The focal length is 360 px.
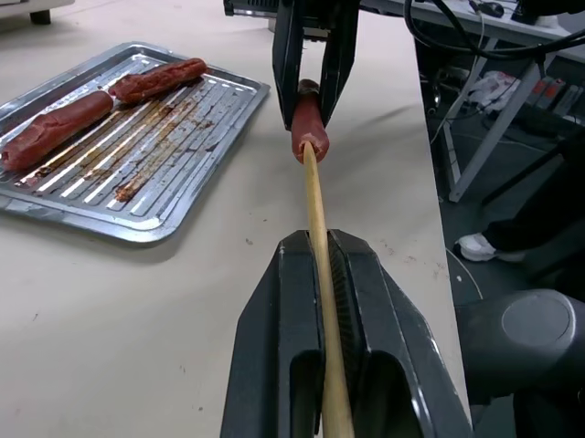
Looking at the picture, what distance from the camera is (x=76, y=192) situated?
7.24 inches

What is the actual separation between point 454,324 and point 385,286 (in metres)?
0.124

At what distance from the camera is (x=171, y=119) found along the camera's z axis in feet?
0.826

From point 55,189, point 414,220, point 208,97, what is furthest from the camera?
point 208,97

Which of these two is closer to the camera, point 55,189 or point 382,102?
point 55,189

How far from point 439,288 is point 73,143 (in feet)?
0.741

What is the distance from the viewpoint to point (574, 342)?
29.6cm

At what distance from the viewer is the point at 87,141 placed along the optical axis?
8.57 inches

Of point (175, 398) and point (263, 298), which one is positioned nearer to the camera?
point (263, 298)

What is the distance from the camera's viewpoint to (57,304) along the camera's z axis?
0.141m

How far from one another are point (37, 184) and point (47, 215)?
2.9 centimetres

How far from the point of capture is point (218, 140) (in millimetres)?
240

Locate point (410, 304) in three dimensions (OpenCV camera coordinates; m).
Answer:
(0.023, 0.016, 0.069)

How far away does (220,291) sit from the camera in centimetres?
15.7

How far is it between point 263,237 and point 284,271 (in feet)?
0.371

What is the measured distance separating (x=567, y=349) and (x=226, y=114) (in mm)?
342

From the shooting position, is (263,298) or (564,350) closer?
(263,298)

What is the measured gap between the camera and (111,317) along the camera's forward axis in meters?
0.141

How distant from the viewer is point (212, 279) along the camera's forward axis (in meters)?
0.161

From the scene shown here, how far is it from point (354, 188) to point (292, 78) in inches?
3.24

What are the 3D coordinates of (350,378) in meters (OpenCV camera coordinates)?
(0.011, 0.028, 0.063)

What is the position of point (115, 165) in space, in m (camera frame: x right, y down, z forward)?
(-0.101, -0.032, 0.206)

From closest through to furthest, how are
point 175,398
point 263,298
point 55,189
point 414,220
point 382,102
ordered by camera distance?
point 263,298, point 175,398, point 55,189, point 414,220, point 382,102
